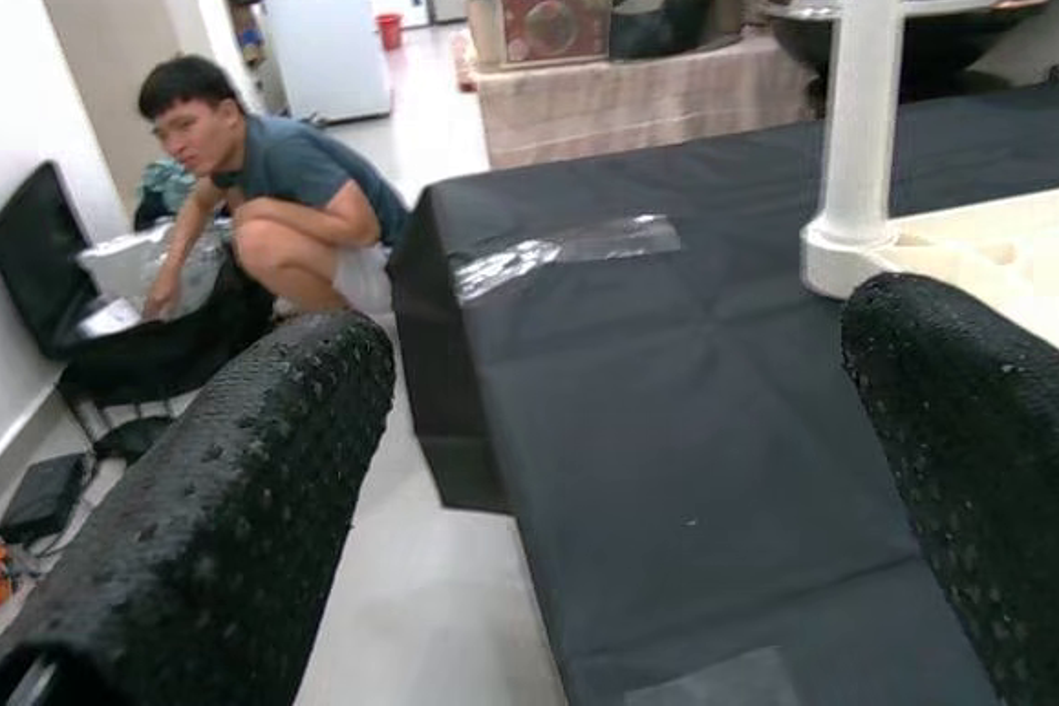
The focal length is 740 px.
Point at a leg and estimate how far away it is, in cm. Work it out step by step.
Position in the image: (295, 266)
Edge pixels: (237, 238), (332, 286)
Span in the image = √((332 - 237)² + (286 - 238)²) = 106 px
Physical span ≈ 20.2 cm
Depth = focal length × physical span / span in the image = 740 × 20.2 / 106 = 141.0 cm
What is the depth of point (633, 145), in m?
1.297
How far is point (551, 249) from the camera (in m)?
0.577
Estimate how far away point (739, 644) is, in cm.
26.3
